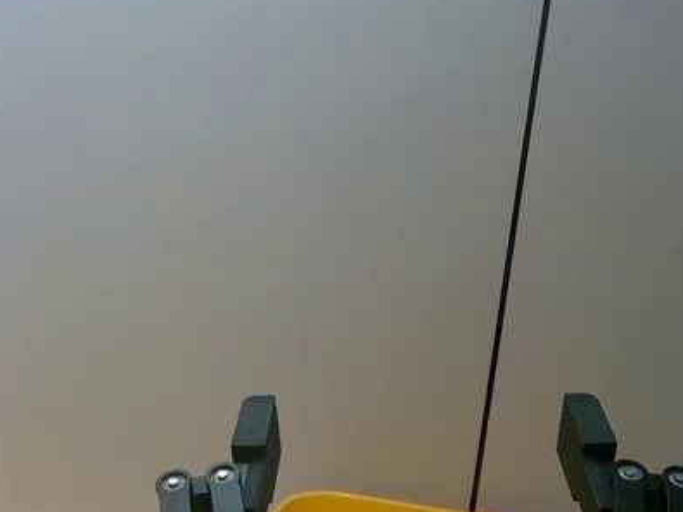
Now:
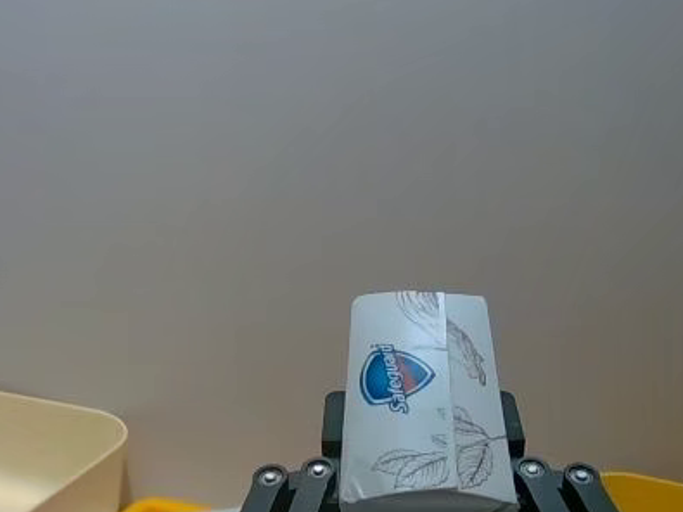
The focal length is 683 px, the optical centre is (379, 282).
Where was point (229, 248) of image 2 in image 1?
out of view
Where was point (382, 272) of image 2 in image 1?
[87, 297]
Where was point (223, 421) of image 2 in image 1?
out of view
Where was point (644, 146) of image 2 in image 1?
[335, 177]
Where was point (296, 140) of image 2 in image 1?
out of view
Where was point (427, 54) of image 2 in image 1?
[129, 78]
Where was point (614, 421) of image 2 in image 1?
[317, 440]
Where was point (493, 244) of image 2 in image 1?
[197, 269]
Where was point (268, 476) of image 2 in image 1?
on the gripper
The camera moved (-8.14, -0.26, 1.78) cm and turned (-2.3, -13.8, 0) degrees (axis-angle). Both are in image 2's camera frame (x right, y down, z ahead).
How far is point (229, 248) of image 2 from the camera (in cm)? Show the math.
Match in image 1: out of view, so can't triangulate
Depth by eye: about 48.2 cm
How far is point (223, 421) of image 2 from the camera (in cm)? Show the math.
Match in image 1: out of view, so can't triangulate
Depth by eye: about 50.9 cm
